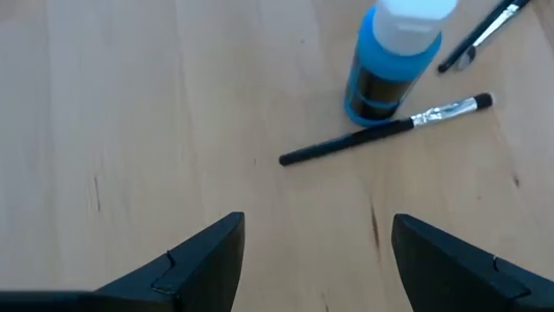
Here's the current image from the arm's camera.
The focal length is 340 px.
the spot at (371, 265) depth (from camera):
7 in
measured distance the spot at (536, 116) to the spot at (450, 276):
7 in
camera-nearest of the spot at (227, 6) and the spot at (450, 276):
the spot at (450, 276)
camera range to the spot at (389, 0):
5 in
